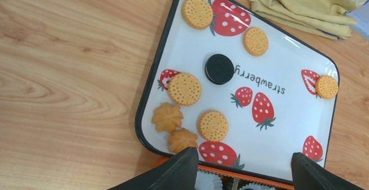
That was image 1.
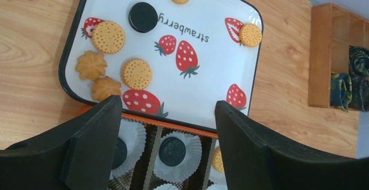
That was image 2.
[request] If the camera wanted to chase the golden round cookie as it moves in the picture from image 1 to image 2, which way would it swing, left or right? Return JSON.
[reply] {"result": "left"}
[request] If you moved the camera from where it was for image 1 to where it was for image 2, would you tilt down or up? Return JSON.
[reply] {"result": "down"}
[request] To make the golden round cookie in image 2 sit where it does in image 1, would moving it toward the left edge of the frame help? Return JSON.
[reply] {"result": "no"}
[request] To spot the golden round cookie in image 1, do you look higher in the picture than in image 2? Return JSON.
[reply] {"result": "no"}
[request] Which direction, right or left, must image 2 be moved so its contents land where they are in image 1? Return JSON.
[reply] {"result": "right"}
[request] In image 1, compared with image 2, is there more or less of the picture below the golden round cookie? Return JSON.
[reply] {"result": "less"}
